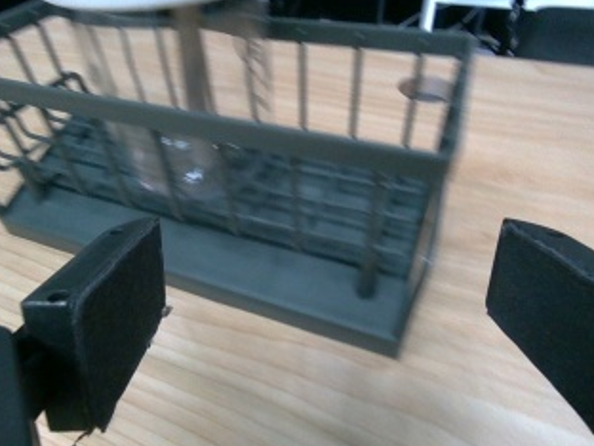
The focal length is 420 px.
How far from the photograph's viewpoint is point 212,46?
0.477ft

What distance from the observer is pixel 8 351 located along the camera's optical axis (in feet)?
0.186

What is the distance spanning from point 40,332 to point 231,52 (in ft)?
0.399

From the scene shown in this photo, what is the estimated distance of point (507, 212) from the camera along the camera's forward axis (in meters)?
0.244

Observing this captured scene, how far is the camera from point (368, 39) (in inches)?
7.47

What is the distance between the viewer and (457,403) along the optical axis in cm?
16.6

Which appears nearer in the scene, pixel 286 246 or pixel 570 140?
pixel 286 246

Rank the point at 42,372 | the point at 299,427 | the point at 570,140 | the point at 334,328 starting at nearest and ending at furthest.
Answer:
the point at 42,372 → the point at 299,427 → the point at 334,328 → the point at 570,140

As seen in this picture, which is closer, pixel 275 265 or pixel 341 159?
pixel 341 159

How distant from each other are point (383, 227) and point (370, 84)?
0.681ft

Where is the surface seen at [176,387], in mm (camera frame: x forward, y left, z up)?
(172, 51, -69)

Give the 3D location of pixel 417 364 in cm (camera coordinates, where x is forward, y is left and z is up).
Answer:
(17.8, -5.2, -6.1)

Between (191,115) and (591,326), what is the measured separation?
4.53 inches

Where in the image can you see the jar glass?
[168,145]

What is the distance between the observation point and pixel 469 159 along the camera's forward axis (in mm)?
282

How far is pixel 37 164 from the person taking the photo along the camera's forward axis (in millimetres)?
222

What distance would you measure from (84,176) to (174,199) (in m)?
0.078

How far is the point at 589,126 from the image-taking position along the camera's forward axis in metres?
0.307
